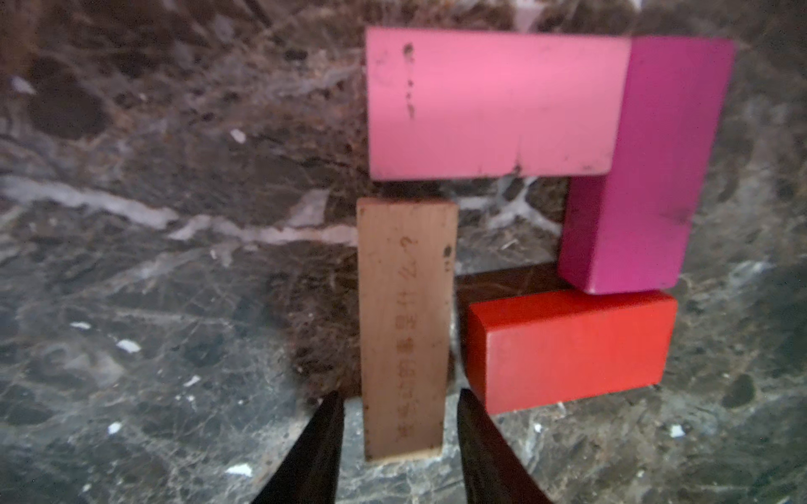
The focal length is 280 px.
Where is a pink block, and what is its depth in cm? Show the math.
Location: (483, 103)
Edges: (368, 103), (619, 113)
Size in pixels = √((619 - 368)² + (113 - 103)²) = 251 px
Real size ≈ 6.0 cm
Distance from the camera = focal length · real size / size in pixels = 280 · 6.0 / 251 = 6.7 cm
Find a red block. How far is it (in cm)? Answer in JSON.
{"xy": [561, 345], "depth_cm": 8.3}
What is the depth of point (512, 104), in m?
0.064
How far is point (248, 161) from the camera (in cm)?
7.4
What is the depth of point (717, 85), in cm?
6.9
